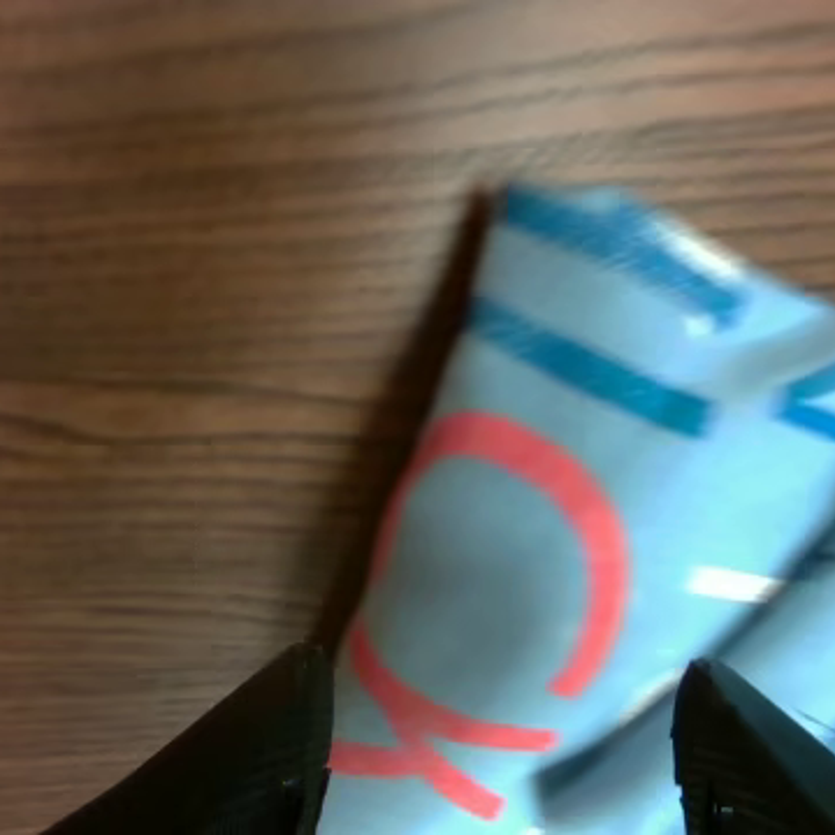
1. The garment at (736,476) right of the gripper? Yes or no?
Yes.
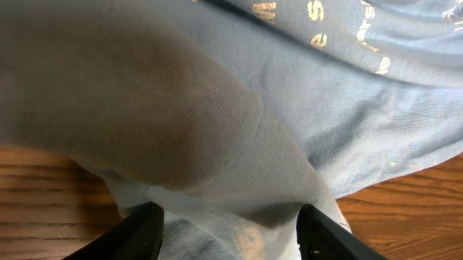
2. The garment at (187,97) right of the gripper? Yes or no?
No.
